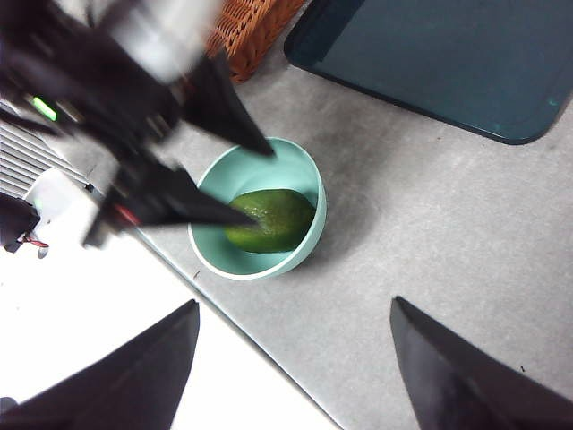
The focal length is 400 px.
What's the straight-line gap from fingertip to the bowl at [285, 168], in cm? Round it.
25 cm
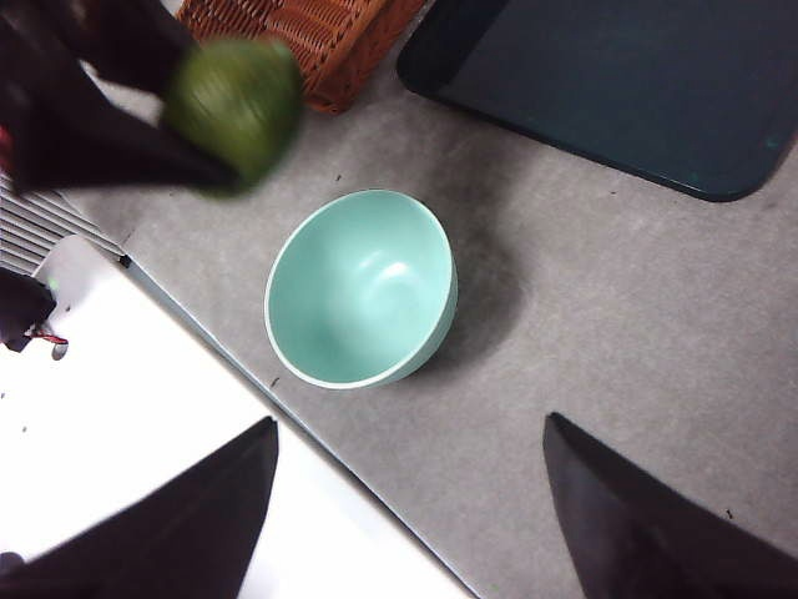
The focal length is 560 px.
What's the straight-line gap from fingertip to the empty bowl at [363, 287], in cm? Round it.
26 cm
